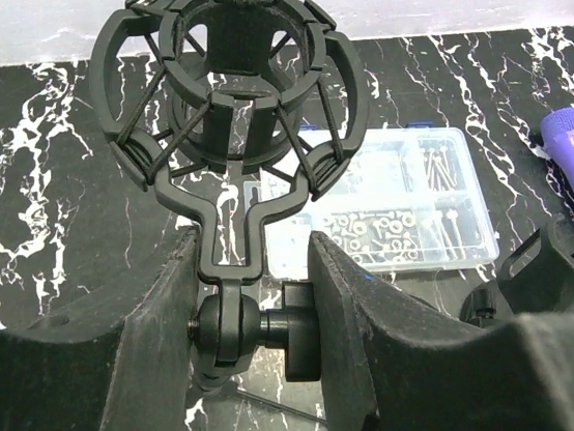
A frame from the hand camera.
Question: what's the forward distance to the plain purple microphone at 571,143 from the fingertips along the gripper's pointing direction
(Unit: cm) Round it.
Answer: ~24 cm

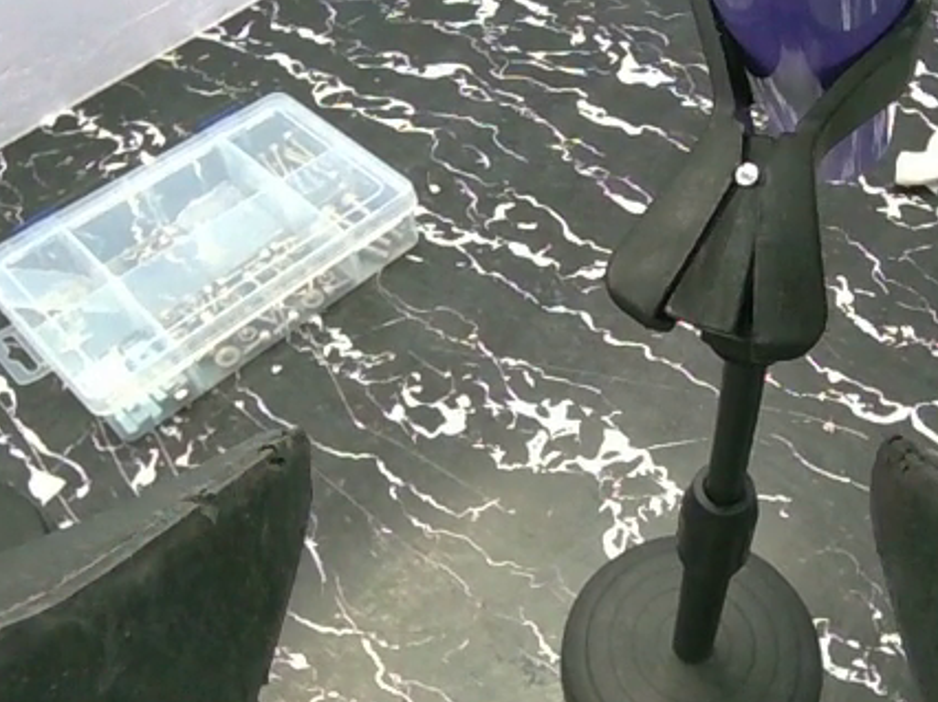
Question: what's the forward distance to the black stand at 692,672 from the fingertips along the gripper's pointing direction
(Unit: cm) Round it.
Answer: ~6 cm

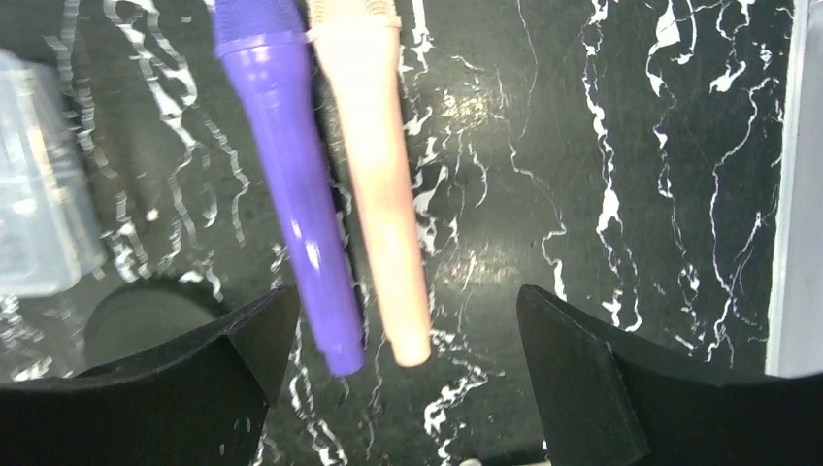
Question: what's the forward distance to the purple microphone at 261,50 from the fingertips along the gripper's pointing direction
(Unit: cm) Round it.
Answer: ~12 cm

